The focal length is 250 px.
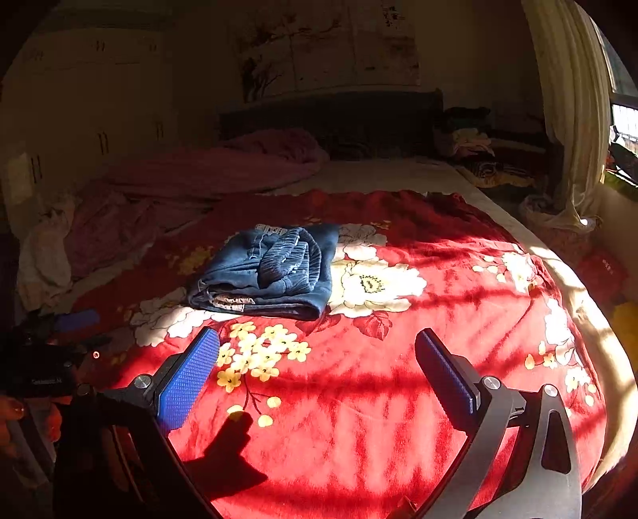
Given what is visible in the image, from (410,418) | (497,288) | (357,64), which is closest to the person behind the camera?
(410,418)

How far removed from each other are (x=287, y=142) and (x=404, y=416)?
1.32m

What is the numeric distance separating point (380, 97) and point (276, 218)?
1.80m

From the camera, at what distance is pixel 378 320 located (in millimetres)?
256

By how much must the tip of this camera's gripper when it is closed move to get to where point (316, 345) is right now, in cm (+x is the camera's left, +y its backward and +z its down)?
(0.2, -10.8, 4.7)

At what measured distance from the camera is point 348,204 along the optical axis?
637 millimetres

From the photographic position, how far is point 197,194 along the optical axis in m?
0.76

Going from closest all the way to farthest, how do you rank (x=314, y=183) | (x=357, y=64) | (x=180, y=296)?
(x=180, y=296)
(x=314, y=183)
(x=357, y=64)

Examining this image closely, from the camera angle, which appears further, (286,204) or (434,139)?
(434,139)

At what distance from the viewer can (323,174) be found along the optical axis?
4.010 ft

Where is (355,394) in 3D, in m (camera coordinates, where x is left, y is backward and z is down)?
(-0.034, -0.188, 0.113)

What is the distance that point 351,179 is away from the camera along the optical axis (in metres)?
1.04

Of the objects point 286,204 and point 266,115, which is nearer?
point 286,204

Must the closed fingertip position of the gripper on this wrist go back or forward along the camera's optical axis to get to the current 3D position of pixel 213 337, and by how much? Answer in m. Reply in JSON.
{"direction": "back", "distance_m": 0.022}

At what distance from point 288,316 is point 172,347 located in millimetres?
151

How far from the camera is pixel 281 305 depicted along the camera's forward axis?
10.73 inches

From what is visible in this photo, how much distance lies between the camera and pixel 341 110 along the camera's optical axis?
1.83 m

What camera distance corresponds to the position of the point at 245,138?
3.791 feet

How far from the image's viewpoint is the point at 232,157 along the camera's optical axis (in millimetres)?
833

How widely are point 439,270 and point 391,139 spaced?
1845mm

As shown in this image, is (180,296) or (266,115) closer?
(180,296)

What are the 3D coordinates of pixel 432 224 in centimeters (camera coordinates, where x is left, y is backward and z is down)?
(-23.8, -46.3, -7.7)

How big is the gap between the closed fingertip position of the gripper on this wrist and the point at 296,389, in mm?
108

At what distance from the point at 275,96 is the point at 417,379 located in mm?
2549

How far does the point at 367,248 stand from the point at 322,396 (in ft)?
0.88

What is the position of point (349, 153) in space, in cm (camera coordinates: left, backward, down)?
(-24.8, -169.6, -81.3)

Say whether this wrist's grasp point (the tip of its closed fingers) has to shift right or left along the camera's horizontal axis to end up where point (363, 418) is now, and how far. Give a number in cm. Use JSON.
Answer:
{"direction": "right", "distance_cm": 3.7}
